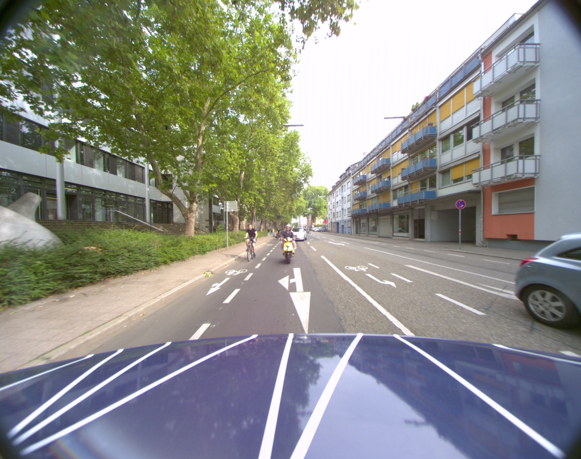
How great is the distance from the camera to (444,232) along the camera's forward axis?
18.8 m

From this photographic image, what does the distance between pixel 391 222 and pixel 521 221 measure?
1436 cm

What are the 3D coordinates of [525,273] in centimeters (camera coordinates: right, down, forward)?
(358, 64, 313)

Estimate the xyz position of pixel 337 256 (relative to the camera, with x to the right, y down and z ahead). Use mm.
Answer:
(2433, 1295, 10724)

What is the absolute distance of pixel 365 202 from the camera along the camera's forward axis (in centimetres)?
3463

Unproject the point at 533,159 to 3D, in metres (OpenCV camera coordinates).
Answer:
(12.61, -3.79, 10.64)

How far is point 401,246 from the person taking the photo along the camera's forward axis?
16361 millimetres

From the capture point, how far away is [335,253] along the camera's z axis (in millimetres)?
11849

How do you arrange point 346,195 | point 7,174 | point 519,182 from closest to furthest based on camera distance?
point 519,182 < point 7,174 < point 346,195

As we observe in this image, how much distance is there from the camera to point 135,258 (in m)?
6.35

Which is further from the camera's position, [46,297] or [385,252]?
[385,252]

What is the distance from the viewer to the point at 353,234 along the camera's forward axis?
38690 mm

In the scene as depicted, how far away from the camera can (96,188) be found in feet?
61.0

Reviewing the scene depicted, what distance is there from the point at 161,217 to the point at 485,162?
4058cm

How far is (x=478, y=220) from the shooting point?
13617 millimetres

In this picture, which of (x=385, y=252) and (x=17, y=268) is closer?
(x=17, y=268)

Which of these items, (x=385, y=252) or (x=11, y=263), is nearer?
(x=11, y=263)

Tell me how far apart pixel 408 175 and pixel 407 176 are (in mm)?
429

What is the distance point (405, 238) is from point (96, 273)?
24.6m

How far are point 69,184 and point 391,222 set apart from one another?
31877 millimetres

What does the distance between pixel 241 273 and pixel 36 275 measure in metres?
4.94

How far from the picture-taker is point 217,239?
1497 centimetres

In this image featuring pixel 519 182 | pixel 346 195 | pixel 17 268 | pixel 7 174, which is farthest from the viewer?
pixel 346 195
